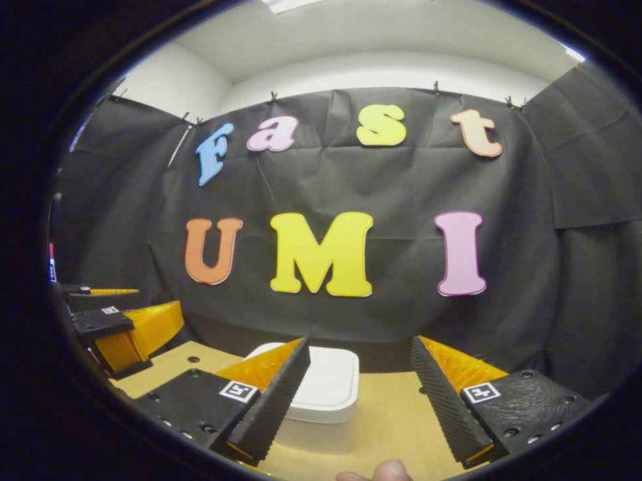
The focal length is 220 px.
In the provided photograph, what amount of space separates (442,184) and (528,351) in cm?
80.8

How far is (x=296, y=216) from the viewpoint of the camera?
0.734 m

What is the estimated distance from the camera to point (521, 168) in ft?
1.593

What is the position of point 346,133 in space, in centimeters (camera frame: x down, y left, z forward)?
(-47.9, -8.0, 74.4)

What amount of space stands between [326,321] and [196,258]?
1.986 ft

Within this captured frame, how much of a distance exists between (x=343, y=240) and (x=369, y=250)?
89 mm

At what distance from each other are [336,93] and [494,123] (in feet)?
2.421

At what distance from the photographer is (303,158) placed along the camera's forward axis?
777 millimetres

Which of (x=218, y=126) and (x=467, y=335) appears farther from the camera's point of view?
(x=218, y=126)

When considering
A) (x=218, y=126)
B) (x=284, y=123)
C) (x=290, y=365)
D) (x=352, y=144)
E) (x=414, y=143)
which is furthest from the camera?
(x=218, y=126)

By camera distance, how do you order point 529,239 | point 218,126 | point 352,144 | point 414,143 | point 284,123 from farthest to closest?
point 218,126, point 284,123, point 352,144, point 414,143, point 529,239

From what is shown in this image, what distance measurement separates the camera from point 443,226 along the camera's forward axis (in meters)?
0.580

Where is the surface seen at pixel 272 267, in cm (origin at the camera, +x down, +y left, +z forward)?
(10.3, 17.0, 72.5)

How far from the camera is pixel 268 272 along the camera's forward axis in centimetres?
72.6

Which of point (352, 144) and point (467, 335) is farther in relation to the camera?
point (352, 144)

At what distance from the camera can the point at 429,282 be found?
0.578m

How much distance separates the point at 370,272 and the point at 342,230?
0.175 metres

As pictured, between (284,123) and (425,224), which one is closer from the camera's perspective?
(425,224)

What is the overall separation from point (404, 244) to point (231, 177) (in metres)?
0.760

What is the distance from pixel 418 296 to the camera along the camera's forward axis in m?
0.584

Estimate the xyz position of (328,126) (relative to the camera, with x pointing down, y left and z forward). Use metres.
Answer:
(-0.533, -0.007, 0.772)

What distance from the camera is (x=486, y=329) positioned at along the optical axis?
1.651 feet

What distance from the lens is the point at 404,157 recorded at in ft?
2.186
